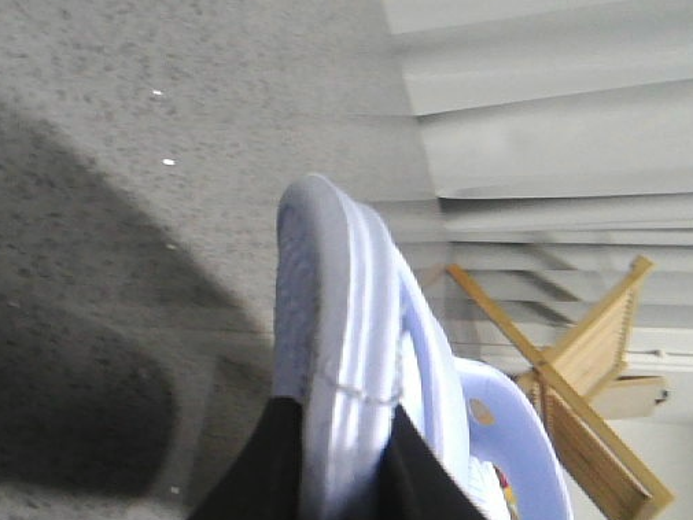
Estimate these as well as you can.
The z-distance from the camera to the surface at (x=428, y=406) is 13.6cm.
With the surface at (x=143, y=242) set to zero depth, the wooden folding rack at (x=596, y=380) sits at 97.0cm.
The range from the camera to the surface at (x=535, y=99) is 75.2cm.
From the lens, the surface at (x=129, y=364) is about 25.4cm away.
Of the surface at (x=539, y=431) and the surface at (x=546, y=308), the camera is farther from the surface at (x=546, y=308).
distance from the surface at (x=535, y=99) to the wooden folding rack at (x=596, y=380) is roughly 66.6cm
